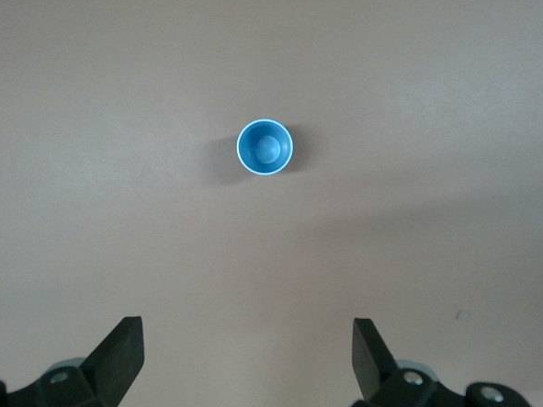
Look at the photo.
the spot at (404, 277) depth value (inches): 24.7
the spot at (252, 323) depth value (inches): 24.9
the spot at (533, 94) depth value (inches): 23.4
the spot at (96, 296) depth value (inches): 24.5
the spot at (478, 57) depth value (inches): 23.1
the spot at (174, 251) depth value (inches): 24.2
